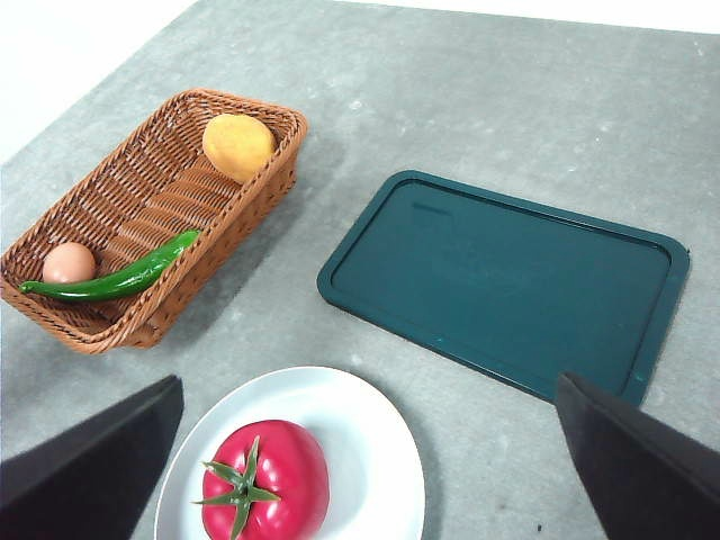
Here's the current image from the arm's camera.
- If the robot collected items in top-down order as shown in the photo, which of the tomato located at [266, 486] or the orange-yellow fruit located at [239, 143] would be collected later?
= the tomato
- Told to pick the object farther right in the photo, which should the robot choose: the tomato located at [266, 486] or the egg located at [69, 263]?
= the tomato
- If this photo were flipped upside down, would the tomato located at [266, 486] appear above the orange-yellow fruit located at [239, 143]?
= yes
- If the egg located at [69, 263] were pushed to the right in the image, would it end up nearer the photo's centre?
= yes
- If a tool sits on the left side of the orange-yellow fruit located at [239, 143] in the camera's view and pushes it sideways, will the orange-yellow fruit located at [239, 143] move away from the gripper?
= no
